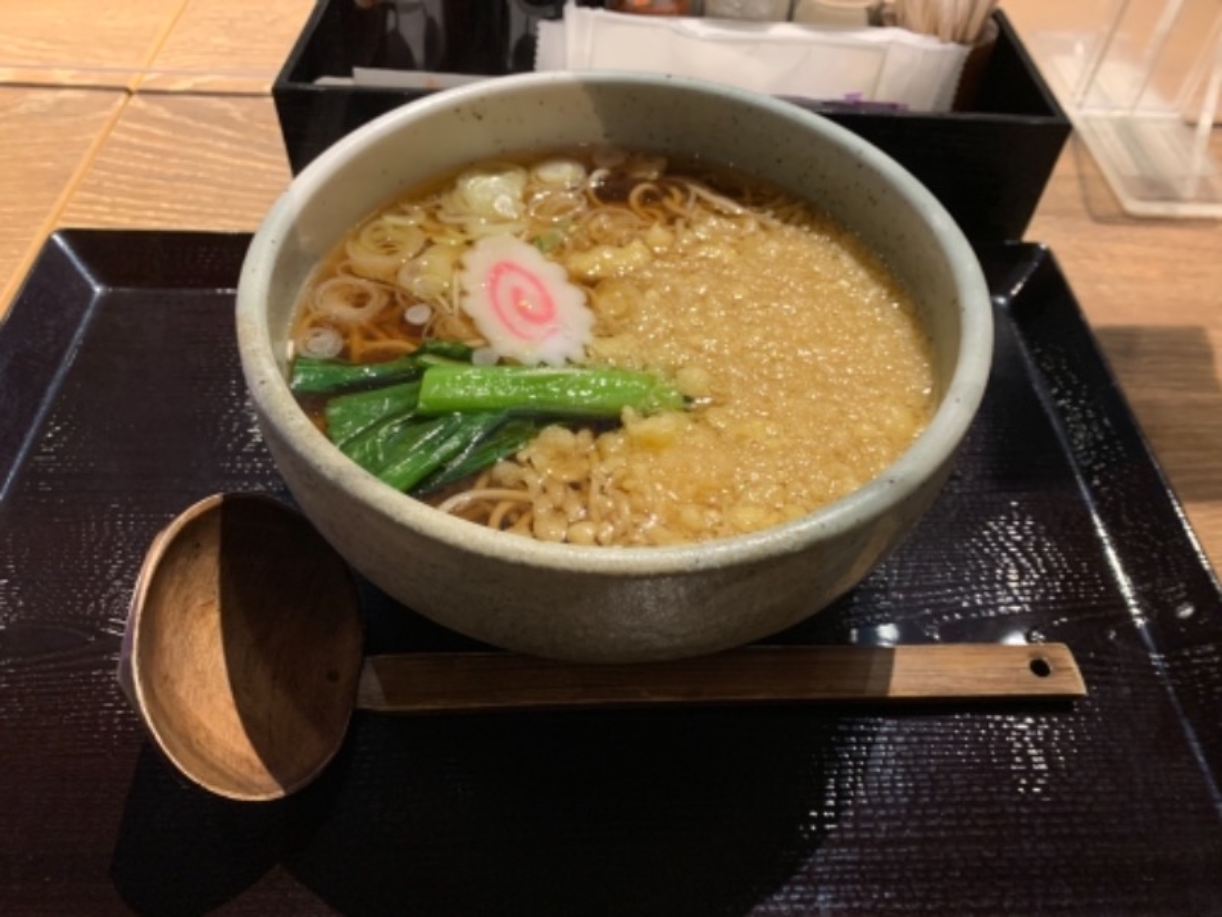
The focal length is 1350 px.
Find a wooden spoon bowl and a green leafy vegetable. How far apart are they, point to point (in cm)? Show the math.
Wooden spoon bowl: at (245, 645), depth ≈ 34.1 cm
Green leafy vegetable: at (462, 408), depth ≈ 36.1 cm
Difference in the image plane ≈ 8.0 cm
Depth difference = 36.1 - 34.1 = 2.0 cm
Straight-line distance = √(difference in the image plane² + depth difference²) = √(8.0² + 2.0²) = 8.2 cm
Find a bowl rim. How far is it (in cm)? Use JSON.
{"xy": [573, 554], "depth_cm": 28.4}
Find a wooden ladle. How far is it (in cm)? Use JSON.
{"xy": [303, 662], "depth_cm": 34.4}
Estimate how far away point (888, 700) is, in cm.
35.0
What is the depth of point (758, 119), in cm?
40.0
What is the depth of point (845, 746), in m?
0.35
